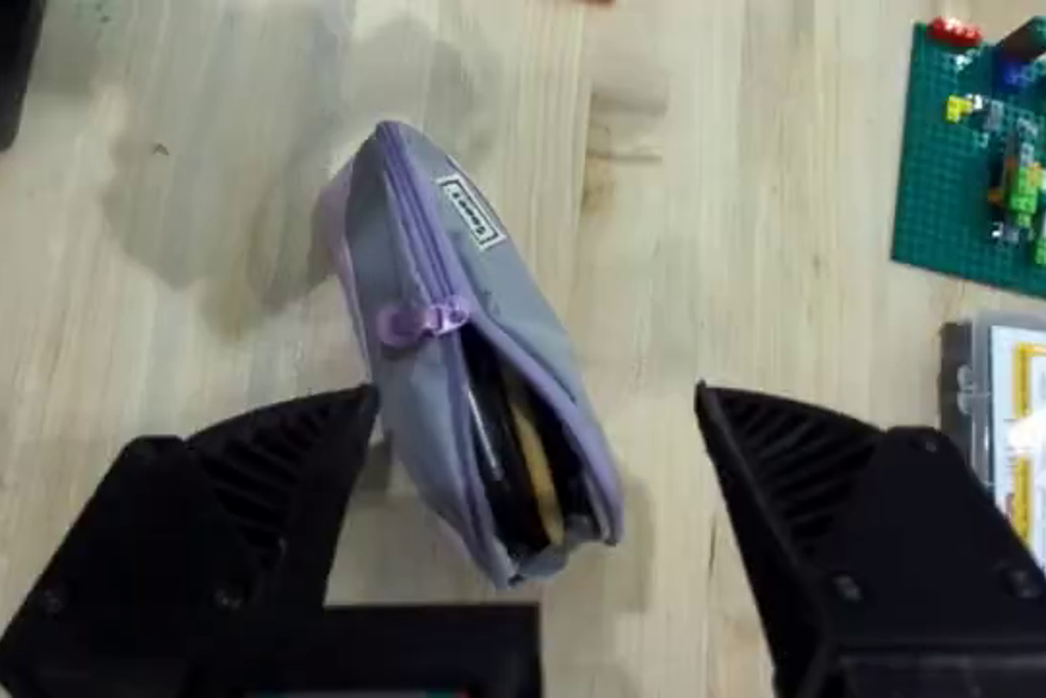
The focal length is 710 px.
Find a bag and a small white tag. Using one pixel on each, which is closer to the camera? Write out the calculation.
Bag: pixel (469, 313), depth: about 28.4 cm
Small white tag: pixel (487, 233), depth: about 32.1 cm
Compare the depths: 28.4 < 32.1
Closer: bag
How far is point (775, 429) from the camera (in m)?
0.172
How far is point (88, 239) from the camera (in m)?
0.351
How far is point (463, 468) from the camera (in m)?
0.283
